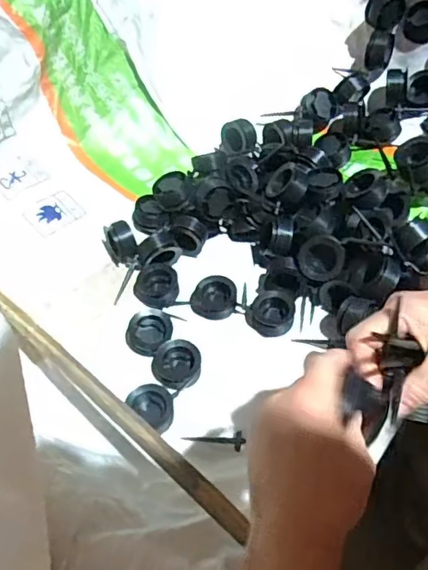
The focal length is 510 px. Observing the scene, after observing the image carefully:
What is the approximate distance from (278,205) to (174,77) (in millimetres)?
344

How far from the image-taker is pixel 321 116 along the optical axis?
0.872m

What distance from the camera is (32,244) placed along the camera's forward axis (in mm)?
780

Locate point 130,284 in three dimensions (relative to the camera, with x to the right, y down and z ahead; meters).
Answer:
(-0.124, -0.001, 0.747)

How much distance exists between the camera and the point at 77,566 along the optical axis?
38.4cm

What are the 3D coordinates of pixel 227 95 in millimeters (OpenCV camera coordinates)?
(25, -343, 930)

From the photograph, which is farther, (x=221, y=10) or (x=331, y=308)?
(x=221, y=10)

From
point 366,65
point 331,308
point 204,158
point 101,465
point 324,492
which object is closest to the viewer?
point 324,492

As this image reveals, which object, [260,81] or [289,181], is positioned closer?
[289,181]

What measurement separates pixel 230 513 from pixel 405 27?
32.20 inches

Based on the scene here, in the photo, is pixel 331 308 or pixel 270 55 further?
pixel 270 55

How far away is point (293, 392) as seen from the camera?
0.293m

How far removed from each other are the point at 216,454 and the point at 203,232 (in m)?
0.319

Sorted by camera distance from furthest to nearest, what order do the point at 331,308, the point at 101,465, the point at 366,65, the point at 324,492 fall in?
the point at 366,65 > the point at 331,308 > the point at 101,465 > the point at 324,492

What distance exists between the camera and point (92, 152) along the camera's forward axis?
0.884 metres

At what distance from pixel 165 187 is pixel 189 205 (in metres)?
0.044

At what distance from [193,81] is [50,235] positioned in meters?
0.381

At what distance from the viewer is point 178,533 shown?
42.1cm

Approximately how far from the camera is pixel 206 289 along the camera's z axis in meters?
0.723

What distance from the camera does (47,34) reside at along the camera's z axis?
83.9cm

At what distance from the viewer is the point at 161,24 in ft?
2.906

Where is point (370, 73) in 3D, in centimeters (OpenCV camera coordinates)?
(26.5, -35.9, 87.1)

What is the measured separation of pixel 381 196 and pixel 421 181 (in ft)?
0.186
